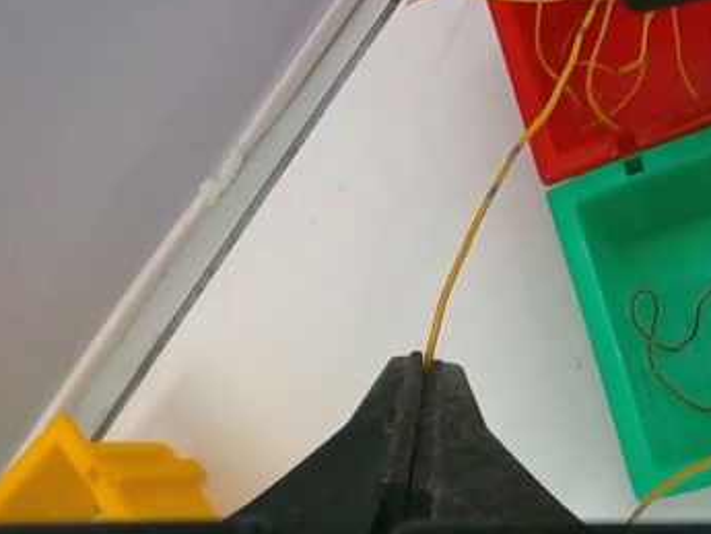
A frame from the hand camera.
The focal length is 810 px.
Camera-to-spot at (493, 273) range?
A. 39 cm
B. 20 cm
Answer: A
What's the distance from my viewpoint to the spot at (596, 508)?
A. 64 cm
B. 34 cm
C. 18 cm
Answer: B
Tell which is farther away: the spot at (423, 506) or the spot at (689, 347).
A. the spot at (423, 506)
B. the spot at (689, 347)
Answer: B
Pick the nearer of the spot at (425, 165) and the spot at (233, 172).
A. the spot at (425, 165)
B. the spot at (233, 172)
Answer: A
